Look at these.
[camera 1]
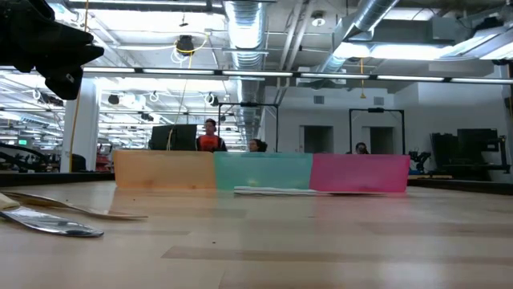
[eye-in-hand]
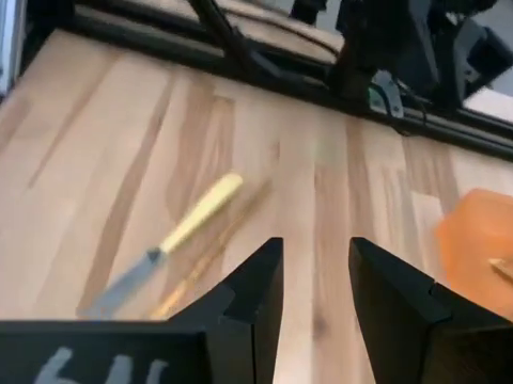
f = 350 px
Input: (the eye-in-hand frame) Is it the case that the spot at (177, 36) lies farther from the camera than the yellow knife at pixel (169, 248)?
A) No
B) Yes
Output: B)
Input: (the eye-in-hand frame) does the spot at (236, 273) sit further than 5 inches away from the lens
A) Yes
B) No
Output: B)
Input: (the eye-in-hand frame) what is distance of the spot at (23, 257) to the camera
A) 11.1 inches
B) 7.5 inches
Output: A)
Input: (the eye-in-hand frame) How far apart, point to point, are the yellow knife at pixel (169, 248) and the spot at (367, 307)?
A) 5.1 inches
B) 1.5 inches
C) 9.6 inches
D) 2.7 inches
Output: C)
